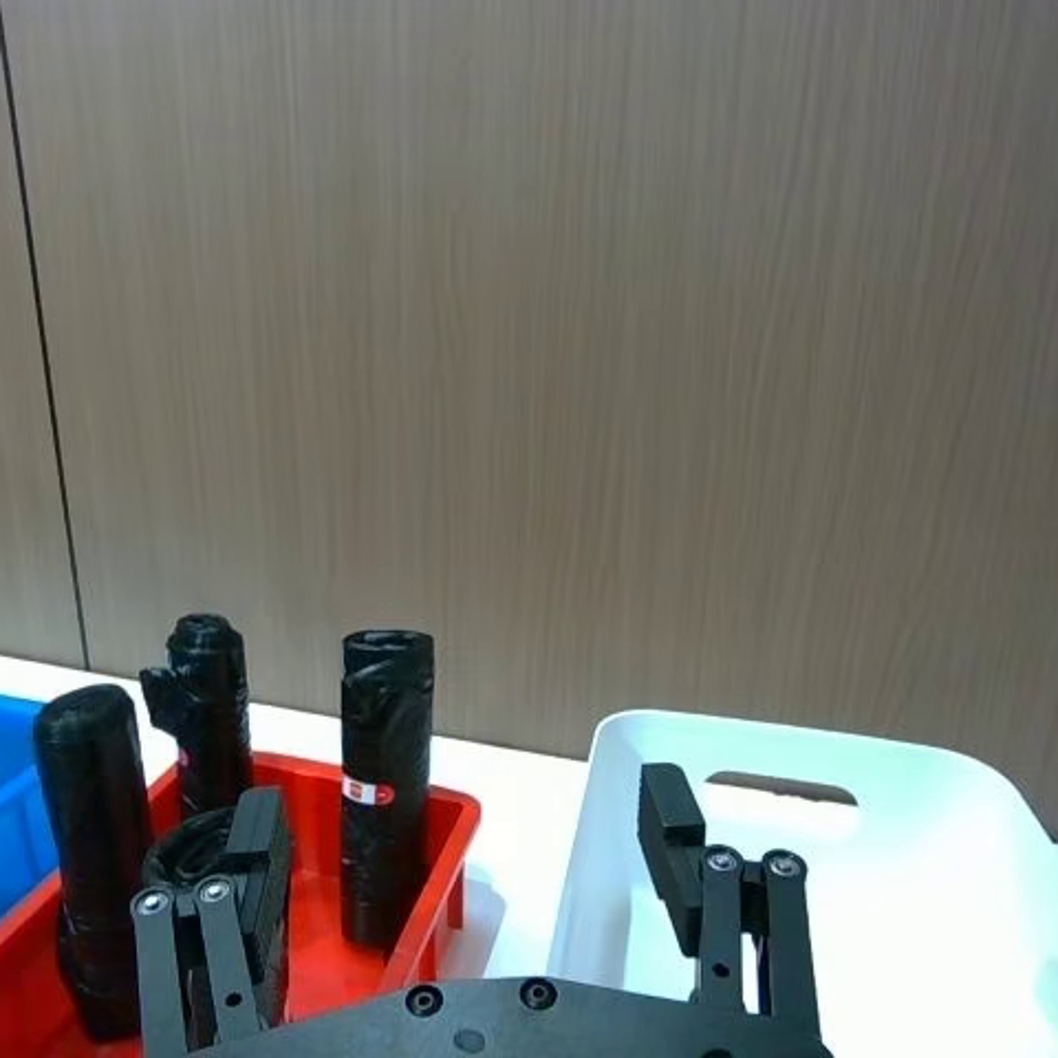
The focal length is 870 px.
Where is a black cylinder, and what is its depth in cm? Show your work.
Location: (386, 688)
Endpoints: (387, 631), (387, 948)
Size in pixels = 948 - 631 = 317 px
Real size ≈ 16.3 cm
Distance from the camera = focal length * real size / size in pixels = 870 * 16.3 / 317 = 44.7 cm
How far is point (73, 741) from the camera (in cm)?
34.9
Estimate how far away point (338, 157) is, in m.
0.546
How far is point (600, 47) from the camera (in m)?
0.477
